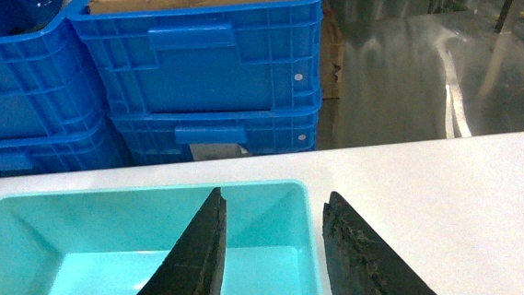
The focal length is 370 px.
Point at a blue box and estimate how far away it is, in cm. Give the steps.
Location: (233, 57)
Edge pixels: (96, 64), (321, 12)
Apparent size = √((321 − 96)² + (64 − 12)²) = 231 px
Actual size ≈ 29.7 cm
Distance = focal length × actual size ÷ apparent size = 370 × 29.7 ÷ 231 = 47.6 cm
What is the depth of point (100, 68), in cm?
49.5
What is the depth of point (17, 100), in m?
0.479
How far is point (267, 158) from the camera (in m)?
0.515
